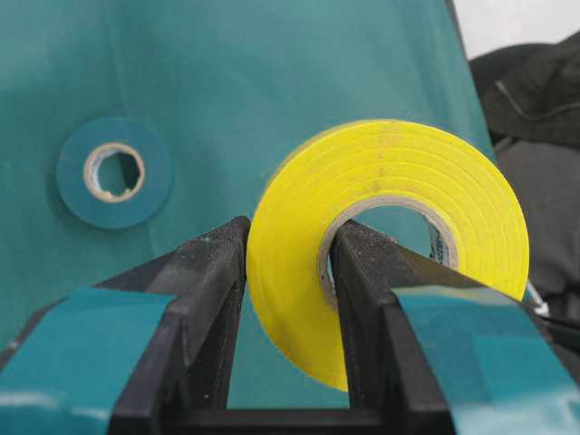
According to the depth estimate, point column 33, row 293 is 38cm from the camera.
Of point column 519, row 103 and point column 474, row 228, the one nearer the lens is point column 474, row 228.
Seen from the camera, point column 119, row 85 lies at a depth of 39cm.
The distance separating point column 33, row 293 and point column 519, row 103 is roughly 58cm.
